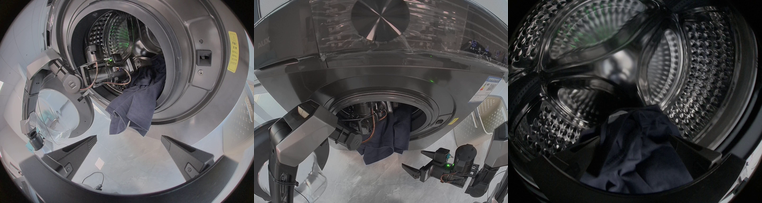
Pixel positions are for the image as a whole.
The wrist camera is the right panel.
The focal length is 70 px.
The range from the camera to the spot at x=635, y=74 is 6.4 inches.
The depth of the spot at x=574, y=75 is 4.9 inches.
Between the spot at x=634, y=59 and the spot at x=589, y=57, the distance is 3.9 inches.
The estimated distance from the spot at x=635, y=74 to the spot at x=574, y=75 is 5.9 inches.
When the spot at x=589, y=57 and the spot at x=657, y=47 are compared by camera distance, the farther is the spot at x=657, y=47.
